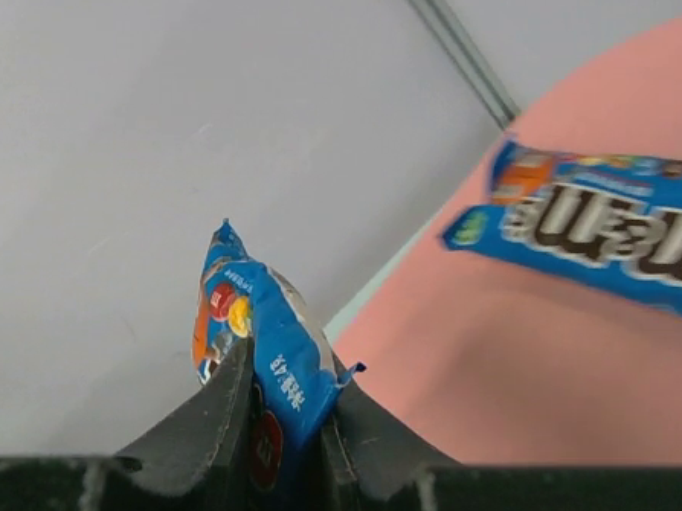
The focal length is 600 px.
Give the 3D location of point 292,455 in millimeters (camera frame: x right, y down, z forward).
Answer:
(-8, 33, 98)

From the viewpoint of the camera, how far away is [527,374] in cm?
22.1

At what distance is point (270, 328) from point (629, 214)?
146 millimetres

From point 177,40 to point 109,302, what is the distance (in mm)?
371

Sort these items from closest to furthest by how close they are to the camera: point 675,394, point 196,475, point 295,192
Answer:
point 196,475 < point 675,394 < point 295,192

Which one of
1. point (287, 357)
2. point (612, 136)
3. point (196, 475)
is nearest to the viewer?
point (196, 475)

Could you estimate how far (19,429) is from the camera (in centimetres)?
85.7

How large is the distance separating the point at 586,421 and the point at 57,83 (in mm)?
696

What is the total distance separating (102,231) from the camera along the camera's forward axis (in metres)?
0.784

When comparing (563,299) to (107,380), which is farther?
(107,380)

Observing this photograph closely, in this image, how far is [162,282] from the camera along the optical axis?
0.846 meters

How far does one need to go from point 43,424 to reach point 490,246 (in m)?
0.850

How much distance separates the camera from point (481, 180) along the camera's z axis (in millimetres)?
292

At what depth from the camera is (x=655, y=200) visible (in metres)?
0.209

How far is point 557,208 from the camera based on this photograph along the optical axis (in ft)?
0.748

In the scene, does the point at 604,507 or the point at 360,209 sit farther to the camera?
the point at 360,209

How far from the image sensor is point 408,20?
2.700 ft

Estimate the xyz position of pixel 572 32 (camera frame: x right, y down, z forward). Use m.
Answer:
(0.236, -0.228, 0.637)

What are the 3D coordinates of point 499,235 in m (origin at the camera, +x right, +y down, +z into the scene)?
(0.062, -0.008, 0.242)

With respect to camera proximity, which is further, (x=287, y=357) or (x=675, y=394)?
(x=675, y=394)

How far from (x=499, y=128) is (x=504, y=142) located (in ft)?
2.314

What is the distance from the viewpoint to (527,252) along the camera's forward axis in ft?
0.761

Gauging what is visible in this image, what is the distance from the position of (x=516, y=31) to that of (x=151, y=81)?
0.442 m
